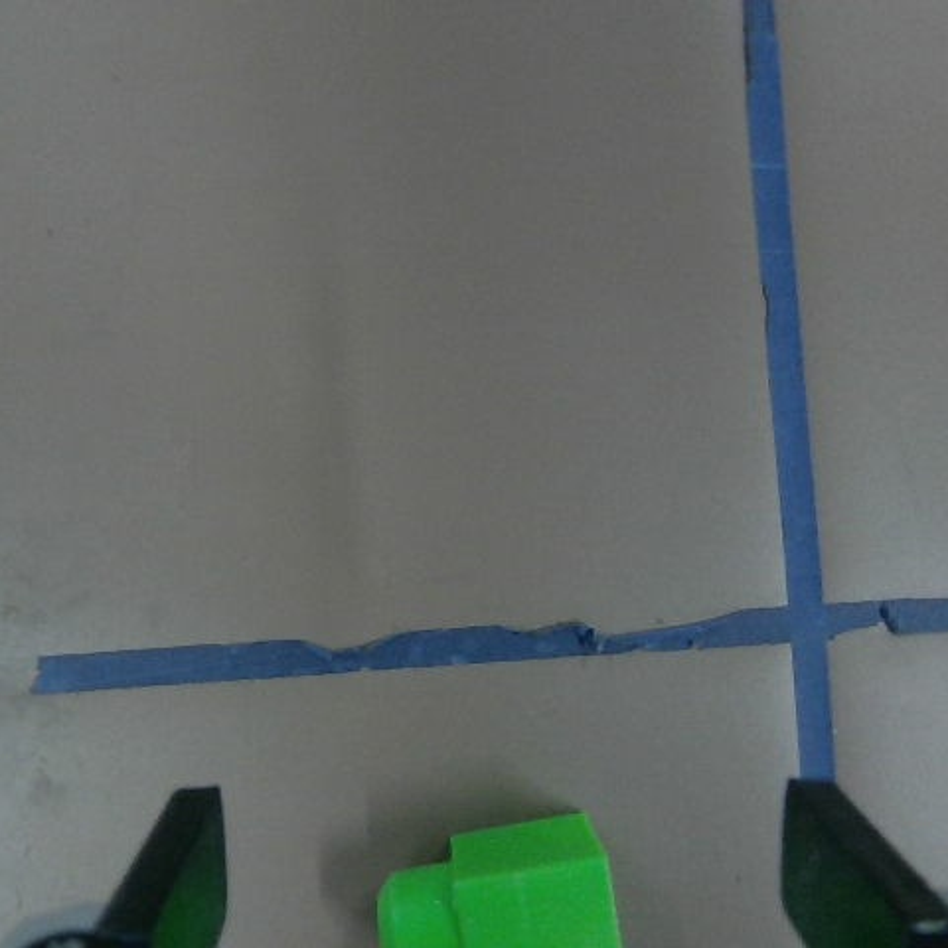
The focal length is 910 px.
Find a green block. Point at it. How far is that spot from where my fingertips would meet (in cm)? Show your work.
Where the fingertips would meet: pixel (500, 811), depth ≈ 16.0 cm
Green block: pixel (526, 883), depth ≈ 21.8 cm
Forward = object depth - fingertip depth = 21.8 - 16.0 = 5.8 cm
Right of the fingertips ≈ 1.0 cm
Down from the fingertips ≈ 4.0 cm
Total distance = sqrt(forward^2 + right^2 + down^2) = sqrt(5.8^2 + 1.0^2 + 4.0^2) = 7.1 cm
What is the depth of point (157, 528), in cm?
24.9
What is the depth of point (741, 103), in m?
0.252
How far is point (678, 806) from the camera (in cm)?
25.0
